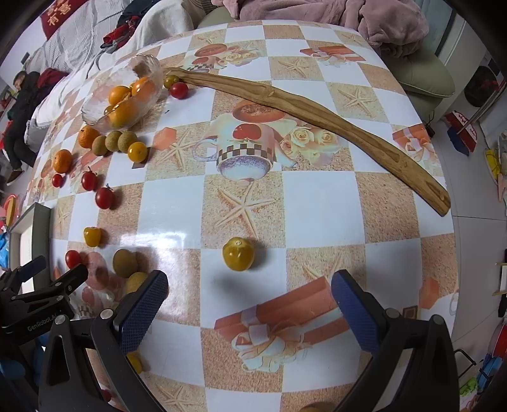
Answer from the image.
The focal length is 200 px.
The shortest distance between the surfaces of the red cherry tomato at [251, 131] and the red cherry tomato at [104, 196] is 0.134 metres.
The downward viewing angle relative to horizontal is 72°.
